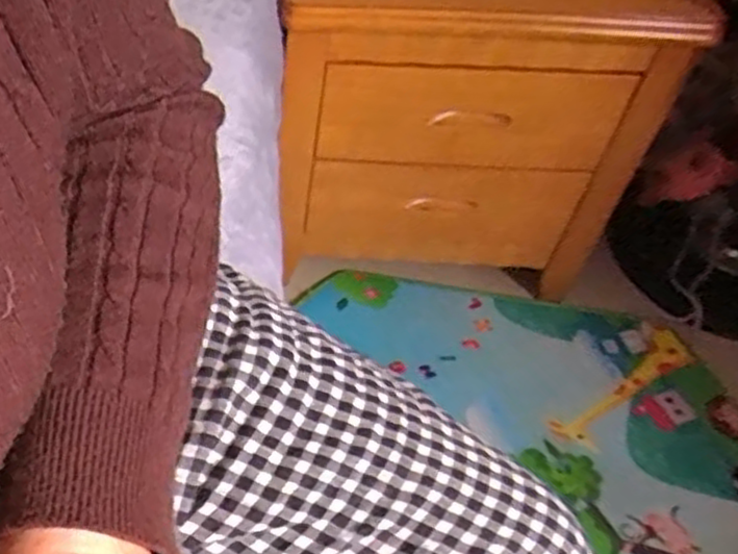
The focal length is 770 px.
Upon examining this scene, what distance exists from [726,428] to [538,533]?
2.819ft

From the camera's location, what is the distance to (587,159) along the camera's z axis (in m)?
1.141

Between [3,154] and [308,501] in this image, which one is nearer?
[3,154]

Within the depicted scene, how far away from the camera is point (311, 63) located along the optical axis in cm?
97.0

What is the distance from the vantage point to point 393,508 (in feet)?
1.338

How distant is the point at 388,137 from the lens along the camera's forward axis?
107.8cm

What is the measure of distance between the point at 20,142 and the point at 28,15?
0.107 feet

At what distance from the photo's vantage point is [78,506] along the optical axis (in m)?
0.219

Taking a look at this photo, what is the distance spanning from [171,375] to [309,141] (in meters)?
0.833

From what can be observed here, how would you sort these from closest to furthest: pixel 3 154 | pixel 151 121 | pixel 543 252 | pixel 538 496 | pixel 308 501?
pixel 3 154, pixel 151 121, pixel 308 501, pixel 538 496, pixel 543 252

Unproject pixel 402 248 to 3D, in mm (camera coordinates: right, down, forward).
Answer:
(42, -40, 1208)

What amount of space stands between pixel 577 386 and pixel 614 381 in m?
0.058

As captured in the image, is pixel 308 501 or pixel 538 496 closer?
pixel 308 501

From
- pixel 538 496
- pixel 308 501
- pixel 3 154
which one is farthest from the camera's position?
pixel 538 496

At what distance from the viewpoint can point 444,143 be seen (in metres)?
1.095

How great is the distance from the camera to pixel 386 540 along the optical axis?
1.337 ft

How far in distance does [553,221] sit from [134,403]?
1.027 metres

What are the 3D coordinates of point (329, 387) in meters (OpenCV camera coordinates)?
(-0.023, 0.061, 0.426)

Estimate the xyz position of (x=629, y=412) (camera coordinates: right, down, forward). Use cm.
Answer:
(36.6, 20.3, 123.2)

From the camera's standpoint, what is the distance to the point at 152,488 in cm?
24.1

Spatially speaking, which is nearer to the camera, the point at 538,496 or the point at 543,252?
the point at 538,496

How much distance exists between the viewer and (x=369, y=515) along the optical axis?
40.0 cm

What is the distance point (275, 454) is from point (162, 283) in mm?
141
